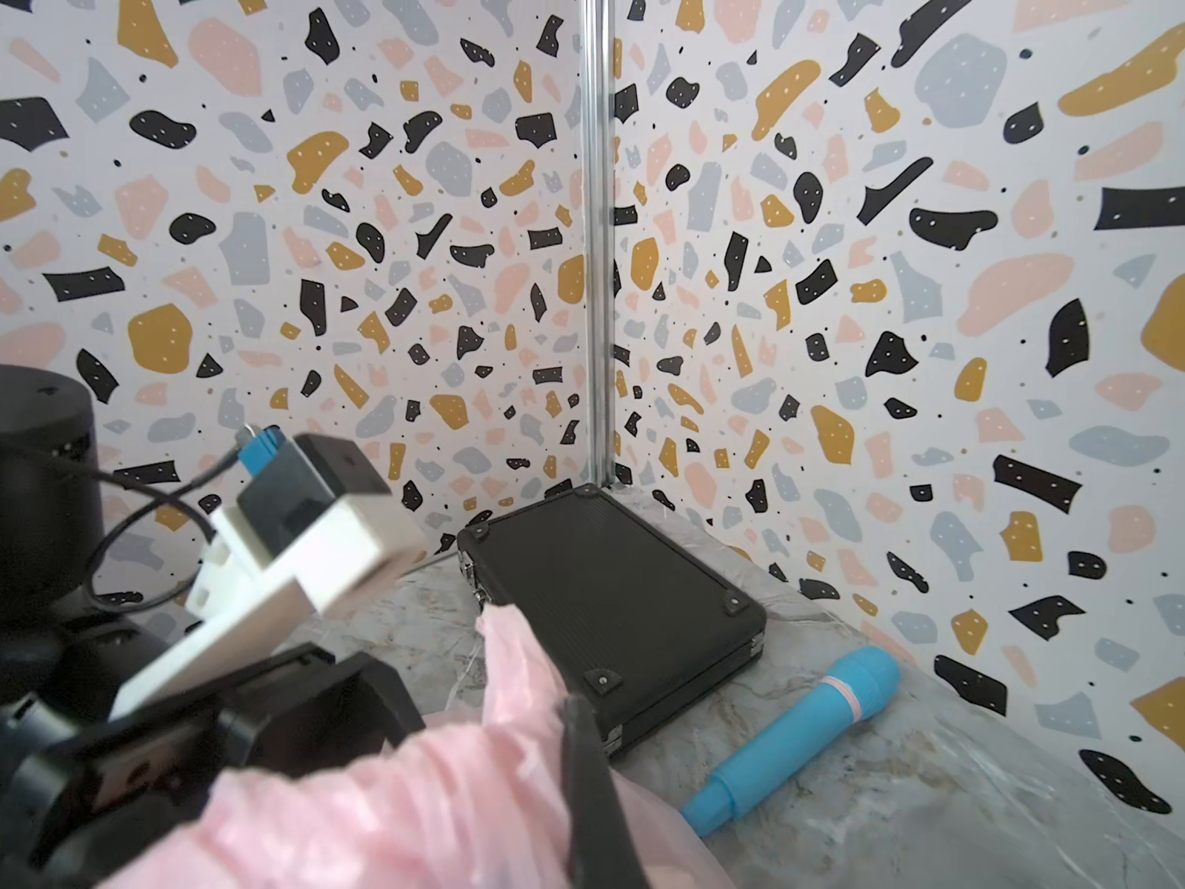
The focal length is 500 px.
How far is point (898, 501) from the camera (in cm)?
47.7
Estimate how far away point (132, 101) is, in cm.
45.2
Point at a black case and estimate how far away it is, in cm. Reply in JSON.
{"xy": [642, 624], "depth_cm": 45.8}
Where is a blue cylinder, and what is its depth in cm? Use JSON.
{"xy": [855, 690], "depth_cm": 41.4}
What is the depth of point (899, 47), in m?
0.397
